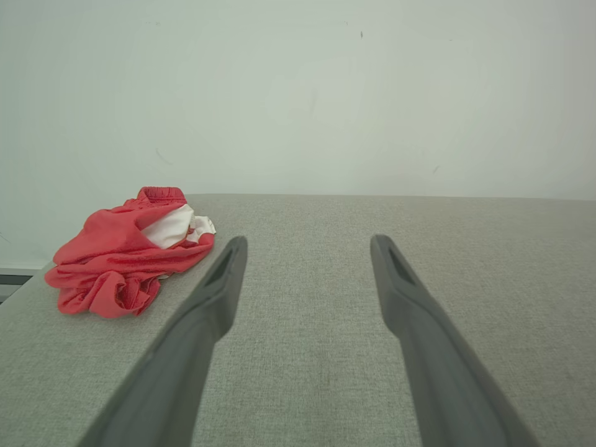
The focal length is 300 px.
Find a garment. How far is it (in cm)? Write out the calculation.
Position in the image: (143, 239)
Edges: (61, 312), (185, 202)
Apparent span = √((185 - 61)² + (312 - 202)²) = 166 px
Actual span ≈ 14.8 cm
Depth = focal length × actual span / apparent span = 300 × 14.8 / 166 = 26.7 cm
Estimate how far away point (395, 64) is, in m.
0.551
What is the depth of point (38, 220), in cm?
69.9
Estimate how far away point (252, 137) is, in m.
0.611
